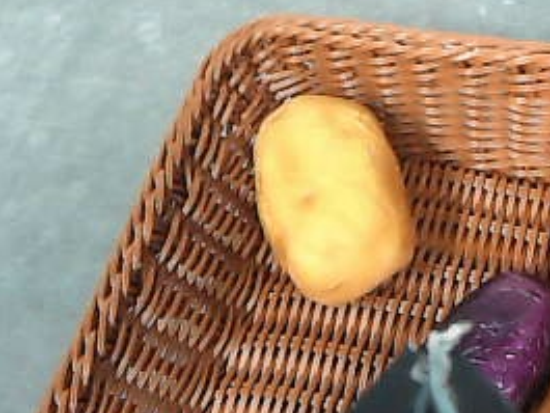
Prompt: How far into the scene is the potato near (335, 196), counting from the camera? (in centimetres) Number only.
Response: 34.0

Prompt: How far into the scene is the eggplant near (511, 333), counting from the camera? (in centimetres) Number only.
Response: 31.6

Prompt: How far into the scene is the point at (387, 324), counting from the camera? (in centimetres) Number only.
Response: 37.1

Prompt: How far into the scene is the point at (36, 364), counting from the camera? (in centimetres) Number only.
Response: 43.1

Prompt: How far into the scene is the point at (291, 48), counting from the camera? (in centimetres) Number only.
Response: 39.2

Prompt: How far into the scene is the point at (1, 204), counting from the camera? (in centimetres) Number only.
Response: 47.6

